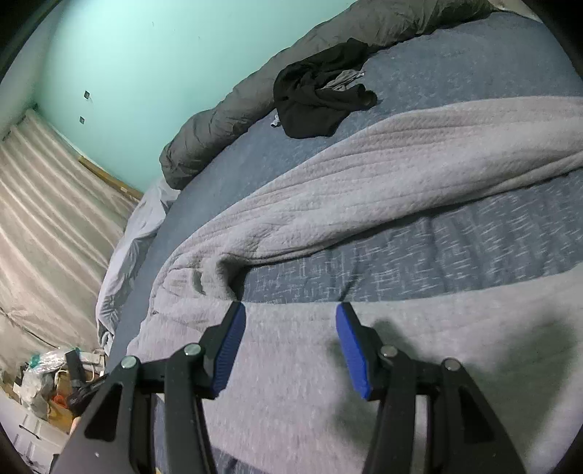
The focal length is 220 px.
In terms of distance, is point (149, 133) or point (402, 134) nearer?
point (402, 134)

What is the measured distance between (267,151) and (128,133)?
141.5 centimetres

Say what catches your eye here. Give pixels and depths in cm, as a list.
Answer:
- dark grey duvet roll (226, 120): 81.5 cm
- crumpled black garment (317, 95): 44.6 cm

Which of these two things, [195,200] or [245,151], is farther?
[195,200]

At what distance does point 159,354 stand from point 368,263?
1.161ft

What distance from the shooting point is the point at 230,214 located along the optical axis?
1.210 ft

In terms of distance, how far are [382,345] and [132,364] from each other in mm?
101

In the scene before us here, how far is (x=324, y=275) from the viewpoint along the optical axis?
228 millimetres

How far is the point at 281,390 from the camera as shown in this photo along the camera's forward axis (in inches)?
6.64

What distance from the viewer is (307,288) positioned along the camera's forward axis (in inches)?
9.20

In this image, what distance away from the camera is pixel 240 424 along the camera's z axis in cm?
16.7

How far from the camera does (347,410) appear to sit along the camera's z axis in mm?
128

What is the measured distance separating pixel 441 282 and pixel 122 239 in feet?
5.35

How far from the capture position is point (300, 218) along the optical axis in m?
0.26

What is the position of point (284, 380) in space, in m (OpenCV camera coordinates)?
(-0.006, 0.114, 0.172)

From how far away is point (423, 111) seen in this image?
0.19 m

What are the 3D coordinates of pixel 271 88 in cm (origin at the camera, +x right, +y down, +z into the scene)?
(-7.6, -60.4, 67.9)

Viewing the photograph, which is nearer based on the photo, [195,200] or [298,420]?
[298,420]
